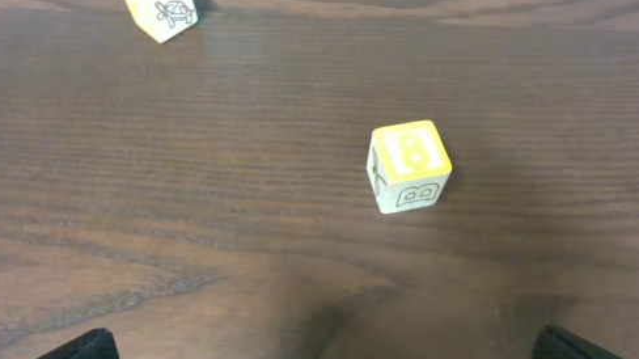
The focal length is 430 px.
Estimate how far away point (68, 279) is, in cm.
19.4
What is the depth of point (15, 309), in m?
0.19
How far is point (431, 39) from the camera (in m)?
0.27
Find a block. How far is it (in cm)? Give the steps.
Position in the image: (407, 165)
Edges: (400, 125), (417, 207)
Span in pixels = √((417 - 400)² + (207 - 125)²) = 84 px
Real span ≈ 4.0 cm
Depth = focal length · real span / span in pixels = 430 · 4.0 / 84 = 20.5 cm
